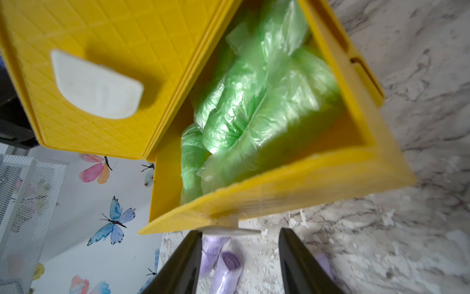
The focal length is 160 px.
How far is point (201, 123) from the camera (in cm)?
13.6
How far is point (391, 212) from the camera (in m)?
0.126
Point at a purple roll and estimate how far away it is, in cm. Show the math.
Position in the image: (229, 267)
Edge pixels: (215, 271), (238, 278)
Apparent span = sqrt((238 - 215)**2 + (278 - 271)**2) = 24 px
Real span ~ 3.4 cm
Distance = focal length * real span / apparent span = 160 * 3.4 / 24 = 22.7 cm
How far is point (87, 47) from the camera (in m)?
0.075
